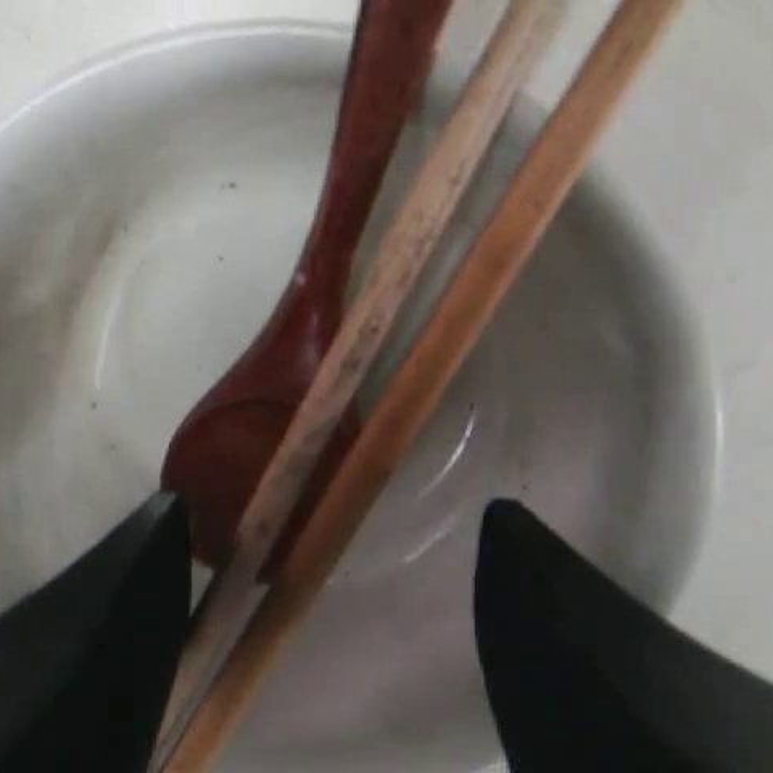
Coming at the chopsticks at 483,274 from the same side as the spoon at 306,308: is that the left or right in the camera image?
left

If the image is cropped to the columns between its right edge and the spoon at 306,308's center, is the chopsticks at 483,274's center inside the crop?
yes

